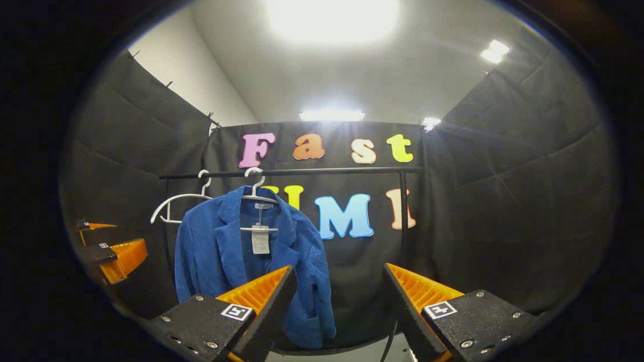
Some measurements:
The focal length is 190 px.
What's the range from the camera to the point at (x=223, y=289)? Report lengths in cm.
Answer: 34.3
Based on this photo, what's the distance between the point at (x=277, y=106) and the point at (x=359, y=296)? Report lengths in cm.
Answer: 306.0
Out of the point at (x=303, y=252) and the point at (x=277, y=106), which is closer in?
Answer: point at (x=303, y=252)
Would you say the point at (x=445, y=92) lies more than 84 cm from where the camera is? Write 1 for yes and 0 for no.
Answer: 1
